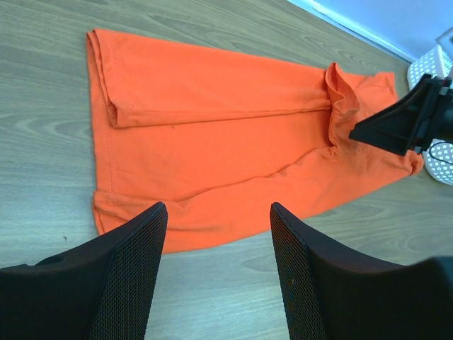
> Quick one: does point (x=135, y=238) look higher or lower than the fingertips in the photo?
Point (x=135, y=238) is lower in the photo.
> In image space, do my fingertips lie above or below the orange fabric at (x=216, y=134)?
The fingertips appear below the orange fabric at (x=216, y=134) in the photo.
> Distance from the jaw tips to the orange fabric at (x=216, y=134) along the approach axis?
7.3 inches along the approach axis.
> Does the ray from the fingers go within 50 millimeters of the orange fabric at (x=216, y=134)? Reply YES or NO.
NO.
